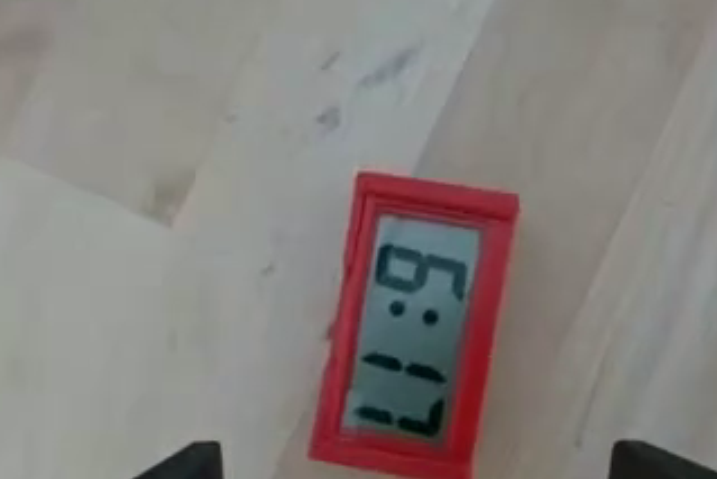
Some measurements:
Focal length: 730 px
How wide does the hand have to open to take the red clock at 416,358? Measure in centimetres. Return JSON. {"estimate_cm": 3.1}
Before I go further, how long is the red clock at 416,358? Measure in centimetres. Return JSON. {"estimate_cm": 5.9}
Give me the depth of the red clock at 416,358. Measure in centimetres. Return JSON. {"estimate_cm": 14.6}
